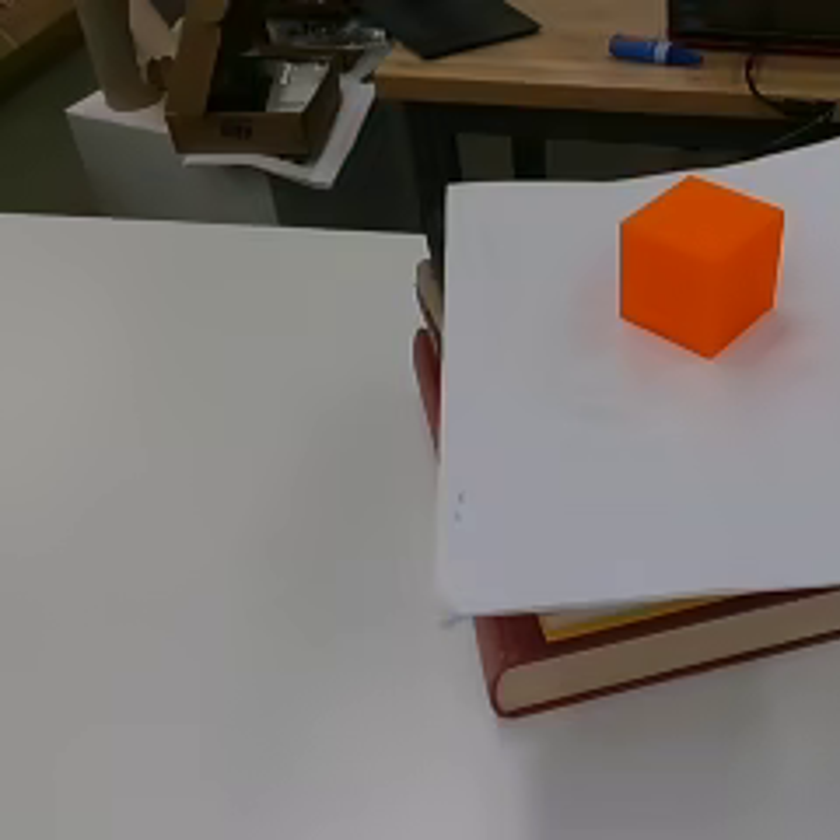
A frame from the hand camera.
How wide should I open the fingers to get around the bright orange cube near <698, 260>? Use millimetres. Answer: 68 millimetres.
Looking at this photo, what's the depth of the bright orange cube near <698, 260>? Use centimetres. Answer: 42.8 centimetres.
